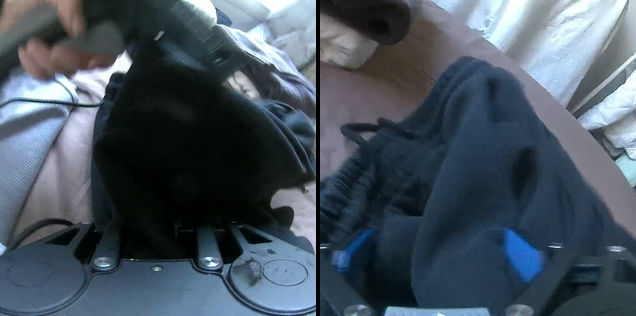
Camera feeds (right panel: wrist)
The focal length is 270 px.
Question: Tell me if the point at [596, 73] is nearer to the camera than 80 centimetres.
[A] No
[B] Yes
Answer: [A] No

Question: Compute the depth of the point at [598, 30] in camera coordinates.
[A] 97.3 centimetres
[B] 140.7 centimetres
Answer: [A] 97.3 centimetres

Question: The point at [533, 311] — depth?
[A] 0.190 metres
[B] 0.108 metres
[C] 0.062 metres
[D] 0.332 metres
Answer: [C] 0.062 metres

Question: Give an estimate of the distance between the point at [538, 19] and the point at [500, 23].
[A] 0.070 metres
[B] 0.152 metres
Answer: [B] 0.152 metres

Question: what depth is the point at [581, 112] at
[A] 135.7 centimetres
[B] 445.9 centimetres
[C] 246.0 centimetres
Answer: [A] 135.7 centimetres

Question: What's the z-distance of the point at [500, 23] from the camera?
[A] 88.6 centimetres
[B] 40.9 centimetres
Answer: [A] 88.6 centimetres

